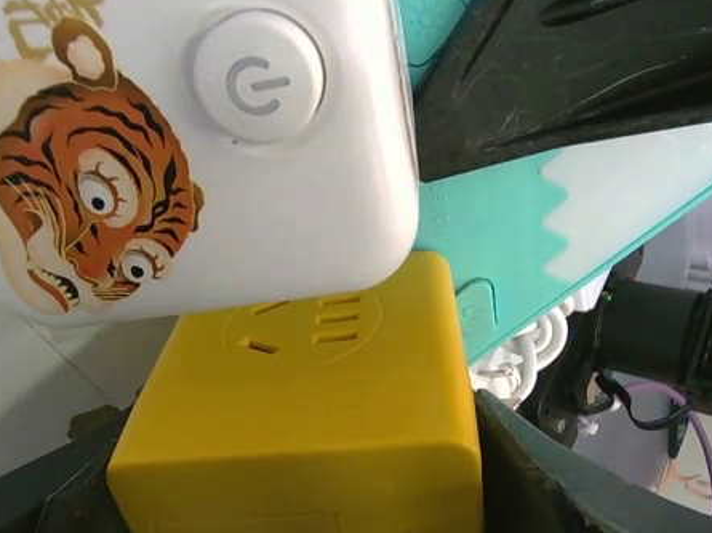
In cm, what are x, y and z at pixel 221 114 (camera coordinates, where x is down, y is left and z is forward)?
(-1.5, 1.3, 6.3)

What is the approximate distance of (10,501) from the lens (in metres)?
0.08

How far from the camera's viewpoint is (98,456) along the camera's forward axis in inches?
3.86

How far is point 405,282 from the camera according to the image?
123 mm

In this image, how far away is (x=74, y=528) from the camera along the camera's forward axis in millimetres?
85

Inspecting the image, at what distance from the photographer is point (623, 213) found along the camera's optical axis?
13.2 centimetres

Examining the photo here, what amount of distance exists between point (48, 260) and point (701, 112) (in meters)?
0.10

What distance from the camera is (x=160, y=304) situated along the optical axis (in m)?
0.08

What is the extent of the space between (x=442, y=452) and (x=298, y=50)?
0.191 ft

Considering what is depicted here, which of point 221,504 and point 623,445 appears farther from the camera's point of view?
point 623,445

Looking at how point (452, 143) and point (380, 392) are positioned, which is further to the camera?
point (452, 143)

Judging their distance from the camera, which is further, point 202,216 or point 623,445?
point 623,445

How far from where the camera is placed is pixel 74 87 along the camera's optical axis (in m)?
0.06

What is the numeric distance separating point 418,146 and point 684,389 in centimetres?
32.0

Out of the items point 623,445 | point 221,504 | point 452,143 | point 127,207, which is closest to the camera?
point 127,207

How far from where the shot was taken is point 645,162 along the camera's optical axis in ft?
0.41

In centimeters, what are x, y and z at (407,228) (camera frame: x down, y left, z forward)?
(-0.5, -0.6, 7.5)

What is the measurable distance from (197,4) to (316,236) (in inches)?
1.04

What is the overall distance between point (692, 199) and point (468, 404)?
72mm

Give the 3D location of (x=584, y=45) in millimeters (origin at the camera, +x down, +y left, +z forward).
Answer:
(-37, -39, 107)

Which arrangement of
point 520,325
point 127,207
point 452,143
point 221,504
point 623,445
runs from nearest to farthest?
1. point 127,207
2. point 221,504
3. point 452,143
4. point 520,325
5. point 623,445

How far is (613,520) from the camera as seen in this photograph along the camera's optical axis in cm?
7.1
